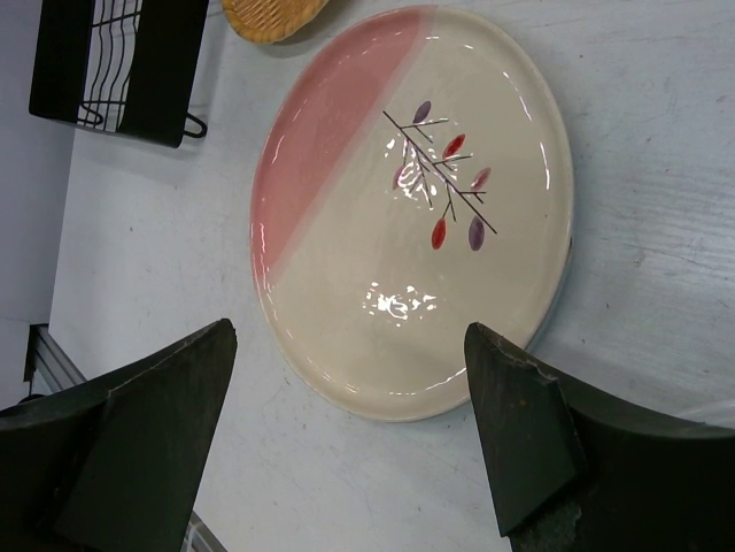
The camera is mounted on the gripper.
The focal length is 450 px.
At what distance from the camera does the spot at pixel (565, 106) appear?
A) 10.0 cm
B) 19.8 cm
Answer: B
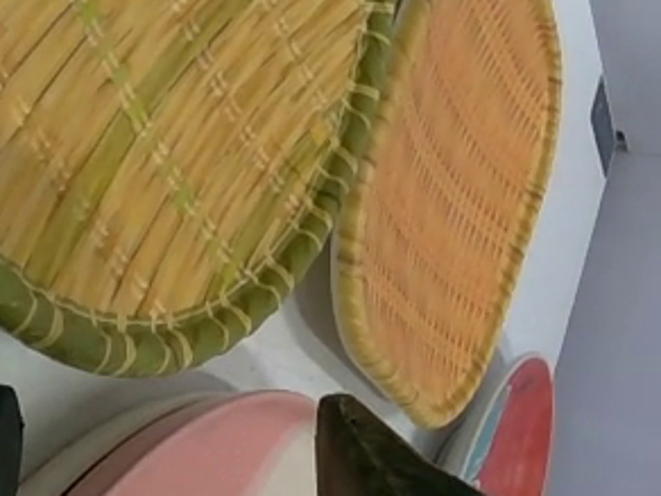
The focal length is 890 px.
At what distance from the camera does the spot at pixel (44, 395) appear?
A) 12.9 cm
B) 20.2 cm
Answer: B
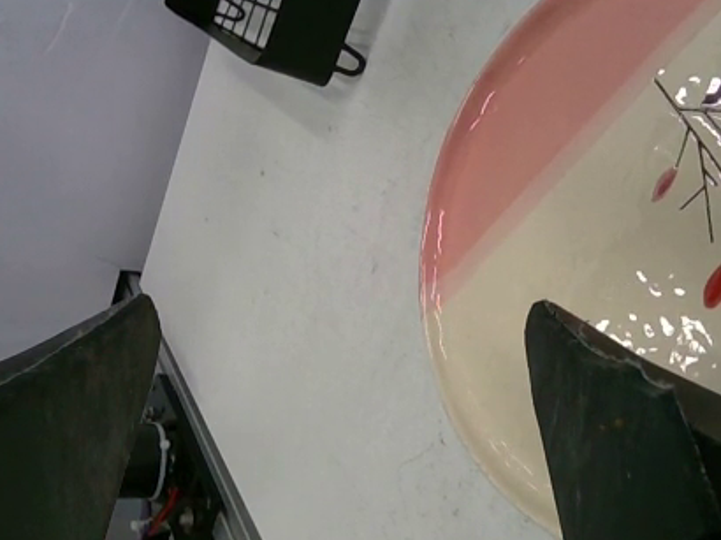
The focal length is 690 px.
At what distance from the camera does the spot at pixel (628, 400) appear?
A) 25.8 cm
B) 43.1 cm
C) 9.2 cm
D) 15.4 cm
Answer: C
